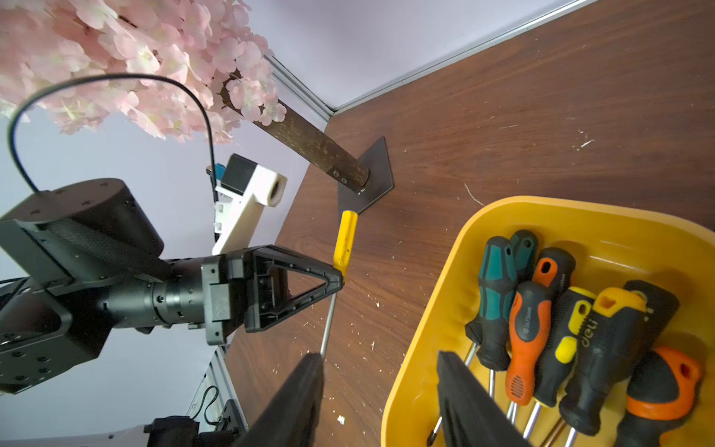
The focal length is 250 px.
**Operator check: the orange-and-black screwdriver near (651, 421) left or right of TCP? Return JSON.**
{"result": "right"}

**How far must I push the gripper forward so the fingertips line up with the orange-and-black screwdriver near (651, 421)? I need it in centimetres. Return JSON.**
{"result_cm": 2.4}

